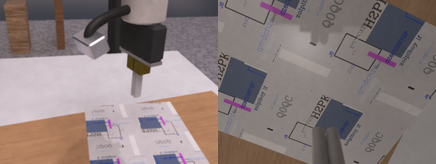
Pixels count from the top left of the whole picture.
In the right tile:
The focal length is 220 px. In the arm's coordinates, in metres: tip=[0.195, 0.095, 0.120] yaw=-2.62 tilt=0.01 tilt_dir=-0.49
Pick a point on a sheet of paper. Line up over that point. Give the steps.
Sheet of paper: at (286, 52)
Spot straight below the gripper: (316, 66)
Gap right in the picture ≈ -0.030 m
Gap up in the picture ≈ 0.015 m
Picture right, in the arm's axes = (cos(yaw), sin(yaw)) = (cos(-2.62), sin(-2.62)) = (-0.867, -0.498)
Picture up, in the arm's axes = (-sin(yaw), cos(yaw)) = (0.498, -0.867)
Move = gap right · picture right + gap up · picture up = -0.030 · (-0.867, -0.498) + 0.015 · (0.498, -0.867) = (0.033, 0.002) m
New position = tip + move = (0.195, 0.095) + (0.033, 0.002) = (0.228, 0.097) m
Length of the move = √(0.033² + 0.002²) = 0.033 m
Lined up before the move (within 0.02 m)? 0.033 ≥ 0.02, so no
